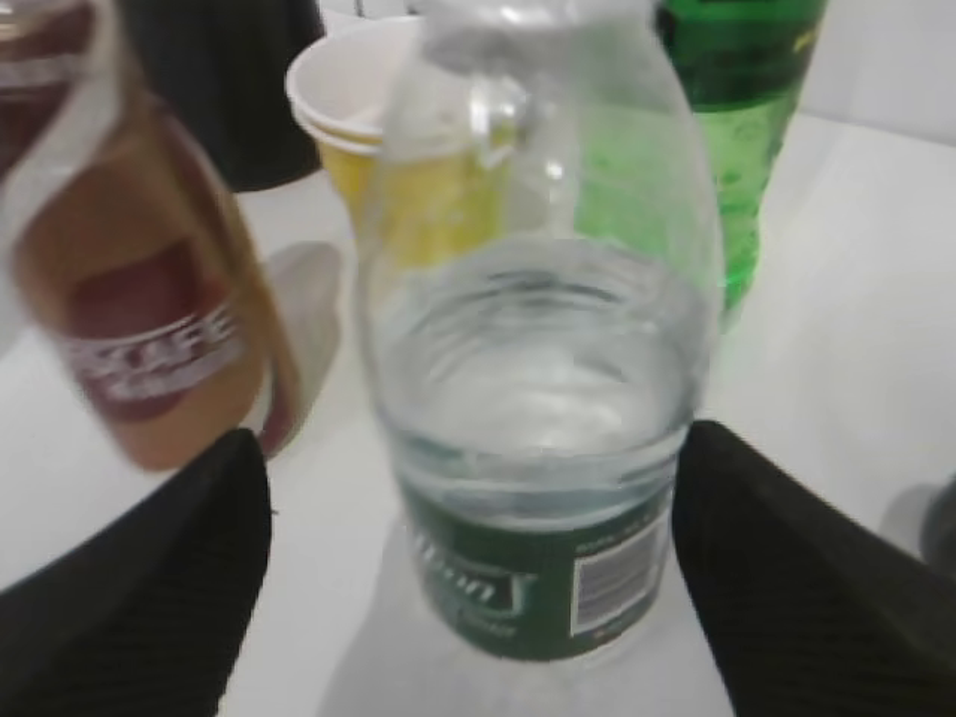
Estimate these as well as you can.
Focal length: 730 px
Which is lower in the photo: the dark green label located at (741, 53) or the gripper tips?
The gripper tips are lower in the photo.
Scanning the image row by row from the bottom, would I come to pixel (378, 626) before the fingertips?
Yes.
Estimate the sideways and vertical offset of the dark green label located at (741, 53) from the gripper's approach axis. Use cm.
Shift 6.1 centimetres to the right and 6.2 centimetres up.
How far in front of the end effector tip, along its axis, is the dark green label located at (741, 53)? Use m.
0.074 metres forward.
